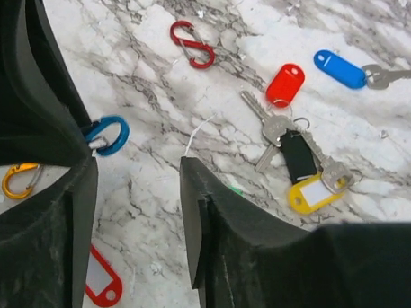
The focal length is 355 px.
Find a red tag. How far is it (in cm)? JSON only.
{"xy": [285, 86], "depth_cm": 29.3}
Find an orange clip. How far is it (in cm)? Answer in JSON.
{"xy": [20, 180], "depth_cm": 25.2}
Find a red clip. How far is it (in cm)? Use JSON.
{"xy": [191, 43], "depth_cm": 30.1}
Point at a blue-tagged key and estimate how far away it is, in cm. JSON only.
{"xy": [339, 68], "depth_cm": 30.6}
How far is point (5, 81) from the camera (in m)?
0.115
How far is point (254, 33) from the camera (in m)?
0.317
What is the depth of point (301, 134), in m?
0.275
